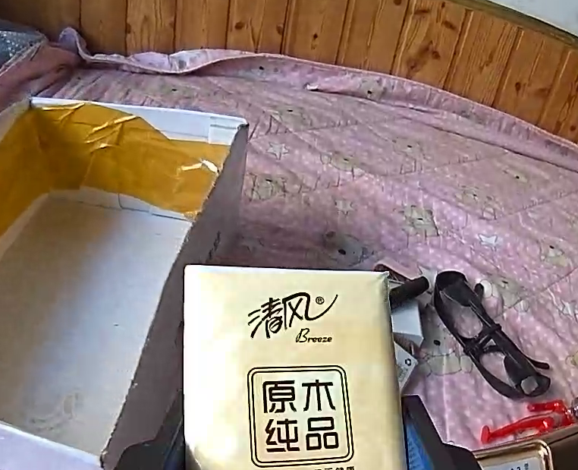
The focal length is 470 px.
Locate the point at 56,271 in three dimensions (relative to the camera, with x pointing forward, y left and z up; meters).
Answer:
(0.386, 0.212, -0.029)

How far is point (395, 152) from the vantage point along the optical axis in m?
0.641

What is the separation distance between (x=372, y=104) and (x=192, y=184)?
0.406m

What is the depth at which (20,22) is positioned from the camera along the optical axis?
71.3cm

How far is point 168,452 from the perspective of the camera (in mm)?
86

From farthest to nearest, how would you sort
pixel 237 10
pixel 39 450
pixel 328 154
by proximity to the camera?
pixel 237 10 > pixel 328 154 > pixel 39 450

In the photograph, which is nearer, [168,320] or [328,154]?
[168,320]

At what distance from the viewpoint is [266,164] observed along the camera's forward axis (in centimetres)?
56.2

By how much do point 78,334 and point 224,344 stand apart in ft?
0.948

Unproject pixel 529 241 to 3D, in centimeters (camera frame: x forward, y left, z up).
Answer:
(51.8, -29.4, -0.2)

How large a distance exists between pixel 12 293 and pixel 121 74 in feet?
1.568

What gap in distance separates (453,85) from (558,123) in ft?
0.692

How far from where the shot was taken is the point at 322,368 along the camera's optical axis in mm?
103

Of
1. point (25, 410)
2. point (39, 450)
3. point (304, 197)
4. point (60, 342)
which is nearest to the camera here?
point (39, 450)

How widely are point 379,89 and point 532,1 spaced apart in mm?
303

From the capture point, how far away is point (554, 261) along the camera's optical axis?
50.5 cm

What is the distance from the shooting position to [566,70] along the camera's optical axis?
661 mm

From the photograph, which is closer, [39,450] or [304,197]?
[39,450]

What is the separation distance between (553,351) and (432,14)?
531mm

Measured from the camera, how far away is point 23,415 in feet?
0.912

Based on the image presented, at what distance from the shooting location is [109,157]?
1.399 ft

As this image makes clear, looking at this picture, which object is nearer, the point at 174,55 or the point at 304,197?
the point at 304,197

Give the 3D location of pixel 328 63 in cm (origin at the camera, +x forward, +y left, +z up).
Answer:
(73.1, -6.3, 28.4)
